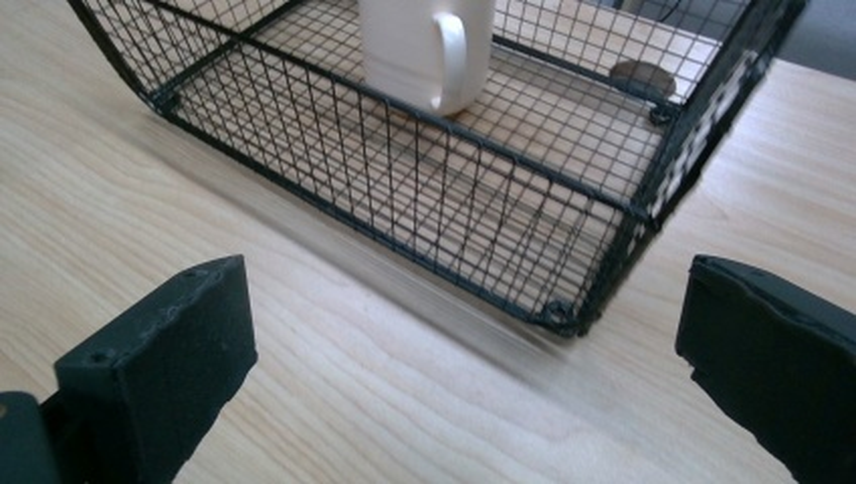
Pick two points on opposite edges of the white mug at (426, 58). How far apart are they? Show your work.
Physical span ≈ 7.5 cm
Edges: (364, 58), (489, 58)
Span in the image = 489 - 364 = 125 px
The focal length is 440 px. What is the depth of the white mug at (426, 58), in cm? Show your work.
Depth = focal length * physical span / span in the image = 440 * 7.5 / 125 = 26.4 cm
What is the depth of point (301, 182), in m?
0.270
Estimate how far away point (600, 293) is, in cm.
17.9
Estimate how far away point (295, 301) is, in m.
0.229
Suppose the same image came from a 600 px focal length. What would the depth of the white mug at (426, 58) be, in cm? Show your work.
Depth = focal length * physical span / span in the image = 600 * 7.5 / 125 = 36.0 cm
